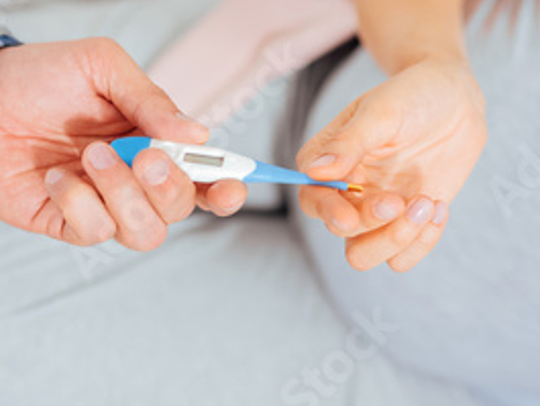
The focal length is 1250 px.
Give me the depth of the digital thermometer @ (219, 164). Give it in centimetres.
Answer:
Looks like 58.8 cm.
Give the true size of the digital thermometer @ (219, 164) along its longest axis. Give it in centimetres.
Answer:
around 12.0 cm
